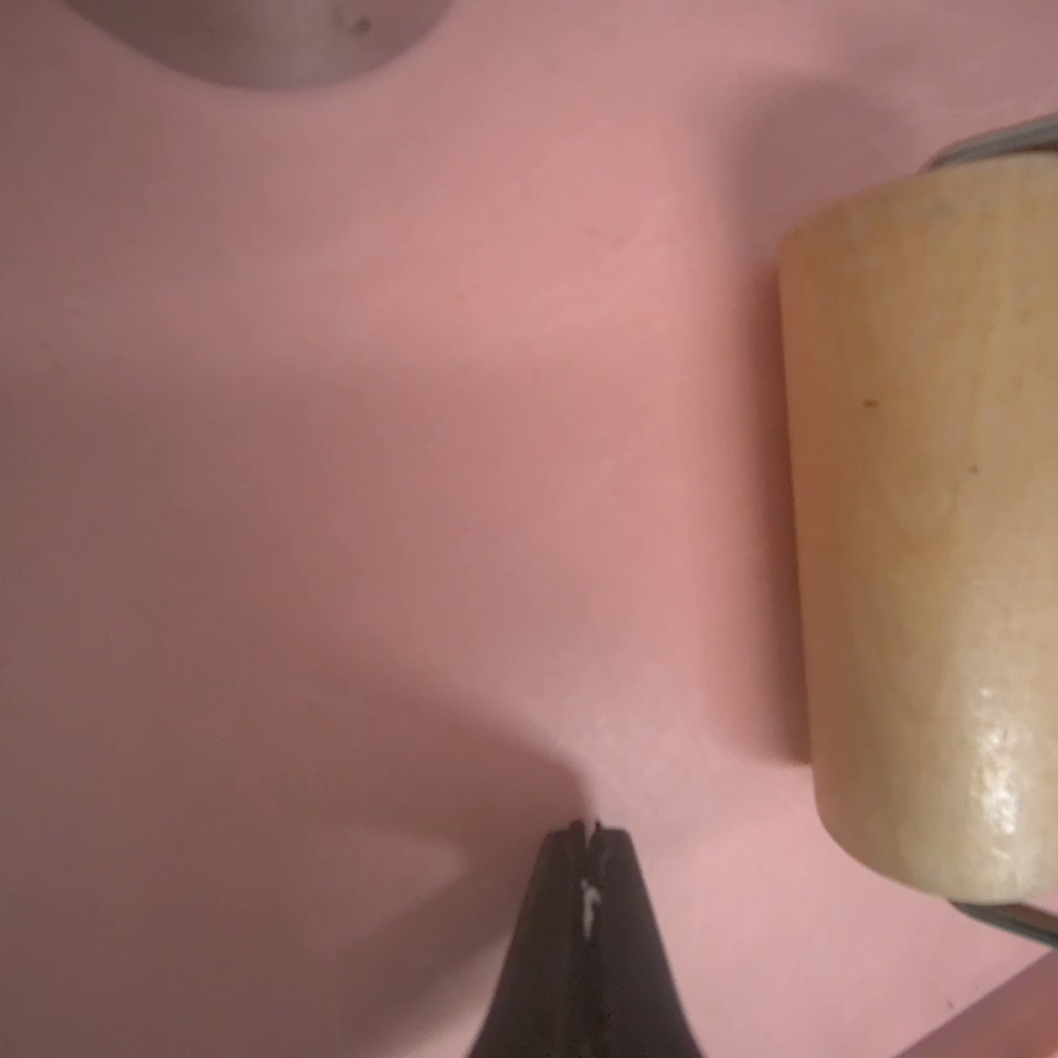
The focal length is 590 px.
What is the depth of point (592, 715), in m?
0.097
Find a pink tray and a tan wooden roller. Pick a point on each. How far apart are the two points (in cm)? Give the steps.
Pink tray: pixel (268, 563), depth ≈ 7.6 cm
Tan wooden roller: pixel (933, 280), depth ≈ 7.5 cm
Difference in the image plane ≈ 9.1 cm
Depth difference = 7.6 - 7.5 = 0.1 cm
Total distance = sqrt(difference in the image plane^2 + depth difference^2) = sqrt(9.1^2 + 0.1^2) = 9.1 cm
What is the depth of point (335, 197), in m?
0.075
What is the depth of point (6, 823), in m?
0.069
